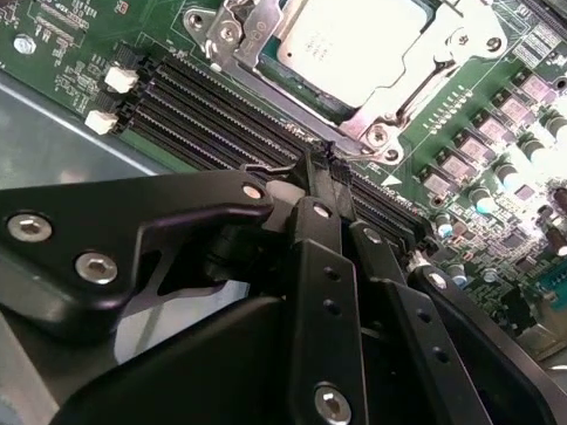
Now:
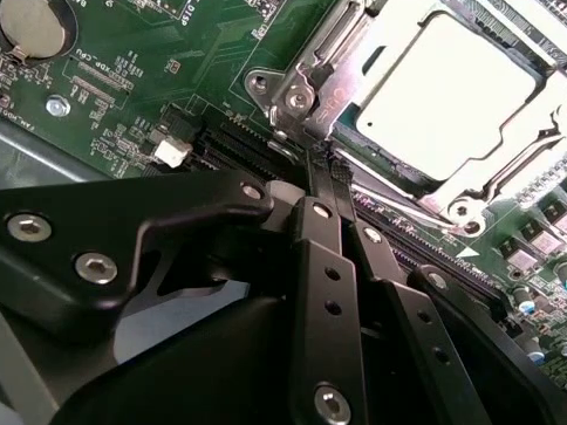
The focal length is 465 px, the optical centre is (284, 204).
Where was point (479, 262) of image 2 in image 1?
[403, 190]
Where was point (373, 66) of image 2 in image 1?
[287, 1]
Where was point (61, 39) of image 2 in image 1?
out of view
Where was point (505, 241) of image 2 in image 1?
[423, 169]
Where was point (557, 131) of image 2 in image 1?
[453, 62]
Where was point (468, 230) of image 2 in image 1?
[388, 158]
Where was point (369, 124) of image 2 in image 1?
[289, 55]
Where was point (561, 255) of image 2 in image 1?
[474, 182]
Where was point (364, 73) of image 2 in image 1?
[281, 7]
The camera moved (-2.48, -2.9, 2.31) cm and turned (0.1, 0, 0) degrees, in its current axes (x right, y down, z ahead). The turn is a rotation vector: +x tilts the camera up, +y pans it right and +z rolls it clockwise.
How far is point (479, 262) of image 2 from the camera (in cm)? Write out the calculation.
Match in image 1: (403, 190)
Lens distortion: small
Corrected for the turn = (403, 190) rotated by (-0.1, 0, 0) degrees = (403, 191)
Disparity in x = 403 - 479 = -76 px
Pixels from centre = 403 - 284 = 119 px
Depth = (focal length × move right - pixels from centre × move ahead) / disparity = (465 × (-2.48) - 119 × 2.31) / (-76) = (-1153.2 - 274.89) / (-76) = -1428.09 / (-76) = 18.8 cm
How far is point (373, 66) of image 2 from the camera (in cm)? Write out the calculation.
Match in image 1: (287, 1)
Lens distortion: small
Corrected for the turn = (287, 1) rotated by (-0.1, 0, 0) degrees = (287, 2)
Disparity in x = 287 - 373 = -86 px
Pixels from centre = 287 - 284 = 3 px
Depth = (focal length × move right - pixels from centre × move ahead) / disparity = (465 × (-2.48) - 3 × 2.31) / (-86) = (-1153.2 - 6.93) / (-86) = -1160.13 / (-86) = 13.5 cm
